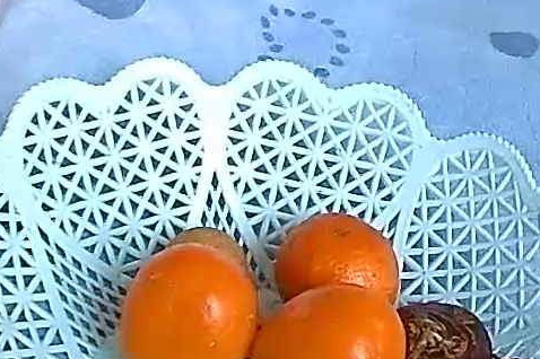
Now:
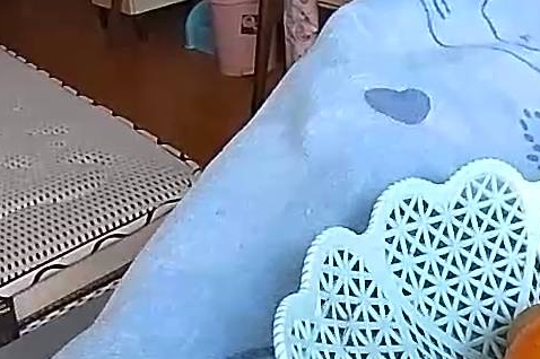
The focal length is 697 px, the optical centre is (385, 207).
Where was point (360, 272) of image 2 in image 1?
out of view
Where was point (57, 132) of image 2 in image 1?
out of view
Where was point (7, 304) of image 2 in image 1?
out of view
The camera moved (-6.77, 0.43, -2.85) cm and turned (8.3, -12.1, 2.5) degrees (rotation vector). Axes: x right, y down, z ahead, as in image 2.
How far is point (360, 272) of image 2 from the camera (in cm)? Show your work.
Same point in image 1: out of view, so can't triangulate
Depth ~ 22.7 cm
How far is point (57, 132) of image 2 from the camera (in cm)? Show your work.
Same point in image 1: out of view, so can't triangulate
Depth ~ 123.6 cm
